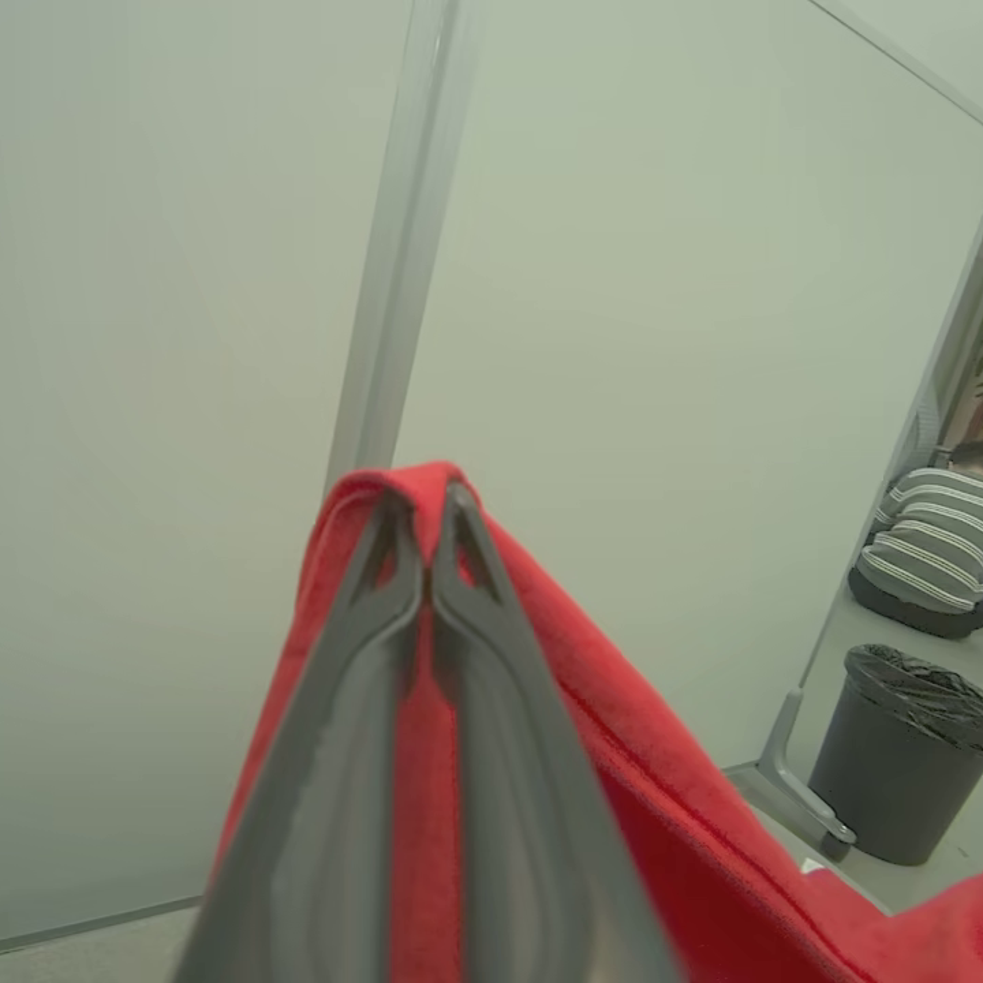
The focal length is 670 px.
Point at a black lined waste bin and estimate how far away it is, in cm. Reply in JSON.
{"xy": [908, 752], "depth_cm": 115.3}
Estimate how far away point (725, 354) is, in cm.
90.9
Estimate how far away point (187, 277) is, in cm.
56.3
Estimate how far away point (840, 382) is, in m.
1.056
